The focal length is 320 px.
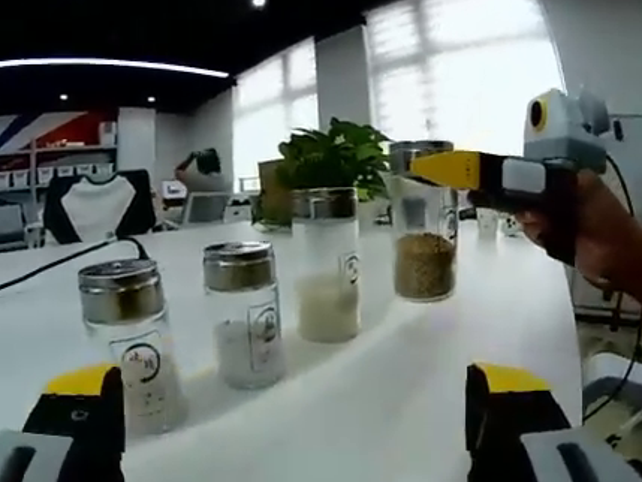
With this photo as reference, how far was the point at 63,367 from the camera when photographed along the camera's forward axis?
0.164 metres

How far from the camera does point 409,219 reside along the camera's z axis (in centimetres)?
22.4

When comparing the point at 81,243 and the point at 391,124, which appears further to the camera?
the point at 391,124

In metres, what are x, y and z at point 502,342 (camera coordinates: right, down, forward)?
(0.149, 0.082, 0.217)

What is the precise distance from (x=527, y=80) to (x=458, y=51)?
577 mm

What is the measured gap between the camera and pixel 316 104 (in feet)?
9.581

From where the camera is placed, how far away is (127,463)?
9.8 cm

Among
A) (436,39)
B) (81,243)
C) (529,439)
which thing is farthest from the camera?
(436,39)

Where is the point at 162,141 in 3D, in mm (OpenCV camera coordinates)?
(-2460, -1561, 4318)

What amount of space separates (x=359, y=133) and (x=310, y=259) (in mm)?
773

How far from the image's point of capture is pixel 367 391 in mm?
175

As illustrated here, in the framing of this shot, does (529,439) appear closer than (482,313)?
Yes

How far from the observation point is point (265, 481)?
0.341 feet

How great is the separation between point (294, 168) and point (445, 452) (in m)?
0.950

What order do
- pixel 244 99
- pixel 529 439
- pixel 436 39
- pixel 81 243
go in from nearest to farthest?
pixel 529 439 < pixel 81 243 < pixel 436 39 < pixel 244 99

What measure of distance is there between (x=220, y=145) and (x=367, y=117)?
237.6cm

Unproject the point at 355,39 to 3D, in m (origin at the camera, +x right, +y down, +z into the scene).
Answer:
(0.348, -1.835, 2.462)

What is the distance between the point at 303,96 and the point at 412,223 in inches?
125.35

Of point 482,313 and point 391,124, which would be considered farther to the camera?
point 391,124

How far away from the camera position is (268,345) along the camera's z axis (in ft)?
0.579

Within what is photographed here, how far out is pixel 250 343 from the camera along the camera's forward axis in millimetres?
171

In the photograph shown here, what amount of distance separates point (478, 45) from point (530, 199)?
2.364 m

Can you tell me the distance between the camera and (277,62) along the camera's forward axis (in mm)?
3201
